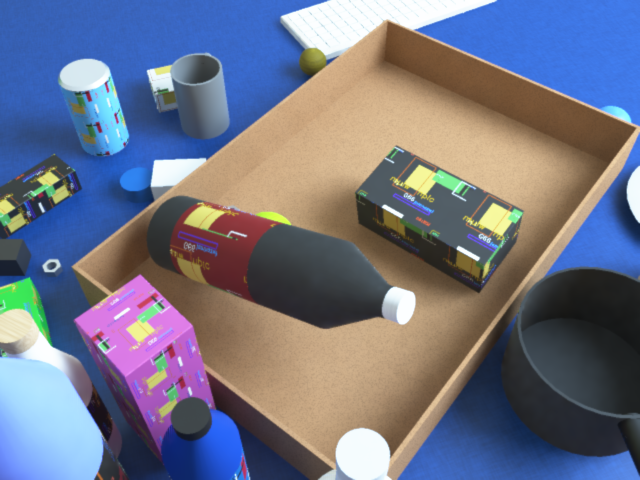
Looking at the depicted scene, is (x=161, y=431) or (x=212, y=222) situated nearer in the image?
(x=161, y=431)

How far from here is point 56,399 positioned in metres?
0.47

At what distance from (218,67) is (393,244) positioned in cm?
35.0

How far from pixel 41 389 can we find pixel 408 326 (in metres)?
0.44

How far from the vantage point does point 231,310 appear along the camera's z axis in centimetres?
80.2

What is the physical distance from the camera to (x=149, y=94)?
1.05 metres

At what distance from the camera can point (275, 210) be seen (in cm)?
89.9

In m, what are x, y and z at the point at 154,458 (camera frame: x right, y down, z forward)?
(-0.166, 0.220, 0.694)

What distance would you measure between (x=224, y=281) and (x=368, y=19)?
0.64 m

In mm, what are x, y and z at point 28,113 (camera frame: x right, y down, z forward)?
(-435, -189, 1029)

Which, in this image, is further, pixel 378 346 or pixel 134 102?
pixel 134 102

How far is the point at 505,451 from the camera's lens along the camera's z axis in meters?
0.70

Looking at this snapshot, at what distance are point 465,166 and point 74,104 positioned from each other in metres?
0.53

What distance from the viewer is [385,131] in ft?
3.26

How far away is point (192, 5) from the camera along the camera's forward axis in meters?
1.21

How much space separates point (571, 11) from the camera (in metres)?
1.19

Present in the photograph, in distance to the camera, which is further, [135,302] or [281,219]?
[281,219]
